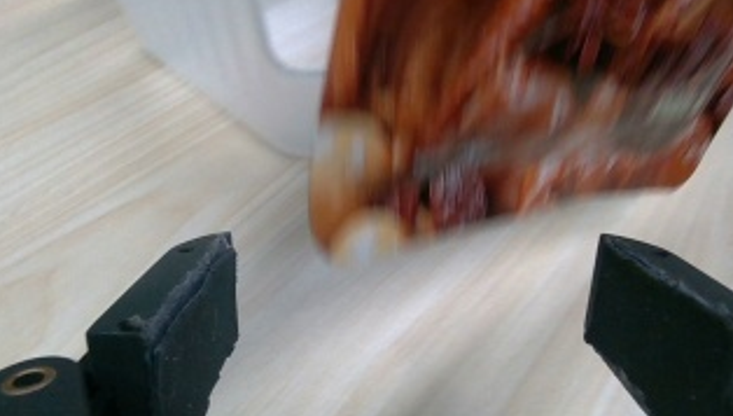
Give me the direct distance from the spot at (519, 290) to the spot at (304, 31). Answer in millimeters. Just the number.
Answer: 175
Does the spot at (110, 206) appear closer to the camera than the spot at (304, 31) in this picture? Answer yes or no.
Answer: yes
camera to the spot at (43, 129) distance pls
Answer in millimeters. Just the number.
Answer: 218
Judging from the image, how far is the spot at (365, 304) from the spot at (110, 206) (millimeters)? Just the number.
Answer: 106
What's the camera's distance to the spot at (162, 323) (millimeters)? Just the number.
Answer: 67
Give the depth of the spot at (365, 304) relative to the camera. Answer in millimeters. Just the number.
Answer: 178
